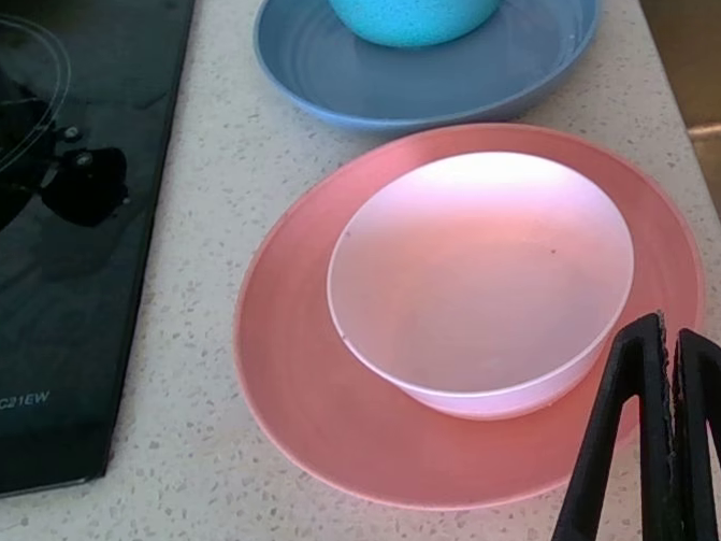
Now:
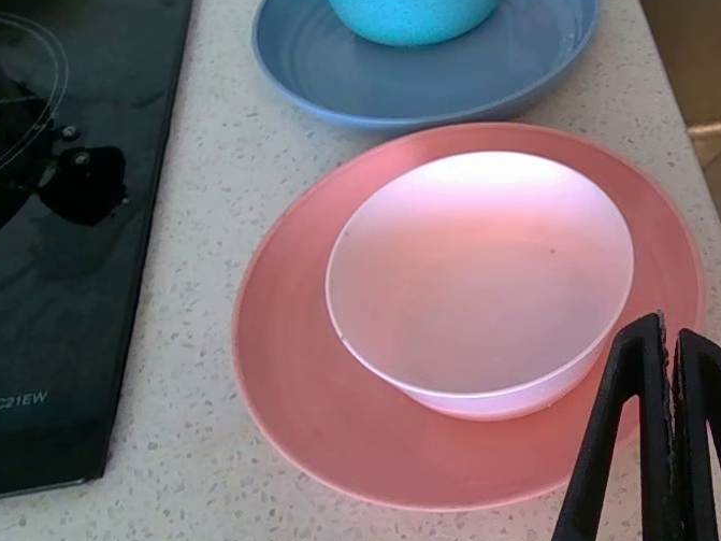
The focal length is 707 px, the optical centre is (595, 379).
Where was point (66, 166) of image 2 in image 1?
[67, 167]
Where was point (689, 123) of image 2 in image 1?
[689, 124]
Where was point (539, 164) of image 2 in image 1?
[539, 164]
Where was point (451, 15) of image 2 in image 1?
[452, 17]
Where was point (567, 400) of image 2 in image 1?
[567, 400]
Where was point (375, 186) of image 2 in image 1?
[376, 187]
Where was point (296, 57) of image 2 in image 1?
[297, 59]
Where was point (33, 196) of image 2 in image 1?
[35, 197]
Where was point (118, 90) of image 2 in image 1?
[120, 92]
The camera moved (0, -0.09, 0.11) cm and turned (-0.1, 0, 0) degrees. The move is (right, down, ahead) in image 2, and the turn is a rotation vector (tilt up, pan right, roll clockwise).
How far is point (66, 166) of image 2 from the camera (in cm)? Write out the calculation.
In image 1: (67, 167)
Lens distortion: too large to triangulate
Depth by eye ≈ 38.0 cm
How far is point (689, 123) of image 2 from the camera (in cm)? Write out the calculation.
In image 1: (689, 124)
Lens distortion: small
With the camera's turn undone = (689, 124) rotated by (0.1, 0, 0) degrees = (689, 123)
Parallax in x = 689 − 689 = 0 px, too small to triangulate
Depth by eye ≈ 69.8 cm
